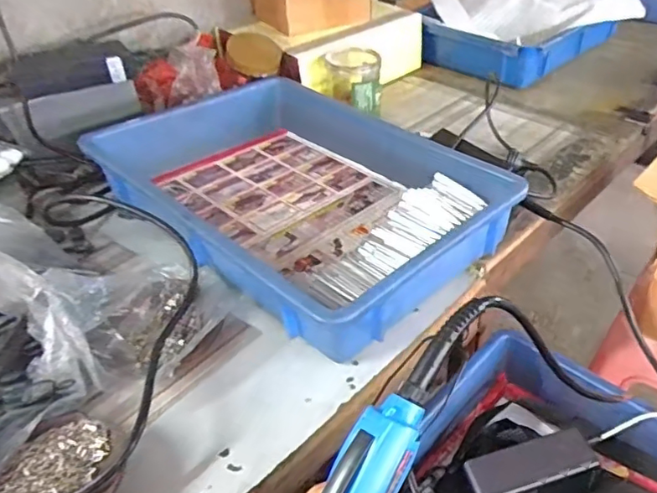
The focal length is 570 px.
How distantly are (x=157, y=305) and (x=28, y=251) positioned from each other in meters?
0.160

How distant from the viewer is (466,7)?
1013mm

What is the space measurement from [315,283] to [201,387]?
137 mm

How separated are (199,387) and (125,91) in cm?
43.6

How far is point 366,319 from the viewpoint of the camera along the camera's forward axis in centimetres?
47.9

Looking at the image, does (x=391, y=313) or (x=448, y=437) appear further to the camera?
(x=448, y=437)

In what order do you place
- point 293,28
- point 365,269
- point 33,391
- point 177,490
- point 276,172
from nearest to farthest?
point 177,490 < point 33,391 < point 365,269 < point 276,172 < point 293,28

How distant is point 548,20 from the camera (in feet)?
3.481

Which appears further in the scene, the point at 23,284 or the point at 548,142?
the point at 548,142

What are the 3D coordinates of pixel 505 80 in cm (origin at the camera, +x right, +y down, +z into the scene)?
(29.9, -27.9, 92.9)

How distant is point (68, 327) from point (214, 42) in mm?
619

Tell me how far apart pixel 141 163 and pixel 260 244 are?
0.642 feet

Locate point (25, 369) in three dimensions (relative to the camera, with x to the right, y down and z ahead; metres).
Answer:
(-0.246, 0.104, 0.524)

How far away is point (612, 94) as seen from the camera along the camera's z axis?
94.4cm

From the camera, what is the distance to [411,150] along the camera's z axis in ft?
2.296

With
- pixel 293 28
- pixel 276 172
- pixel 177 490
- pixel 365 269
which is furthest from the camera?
pixel 293 28

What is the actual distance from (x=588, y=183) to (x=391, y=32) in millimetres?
418

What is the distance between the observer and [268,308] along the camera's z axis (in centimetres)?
54.6

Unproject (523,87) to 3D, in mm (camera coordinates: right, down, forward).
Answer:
(333, -270, 936)

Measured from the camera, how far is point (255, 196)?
2.386 feet

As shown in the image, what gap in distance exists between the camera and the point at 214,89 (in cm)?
81.9

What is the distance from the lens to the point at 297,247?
64.7cm

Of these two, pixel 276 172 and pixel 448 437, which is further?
pixel 276 172
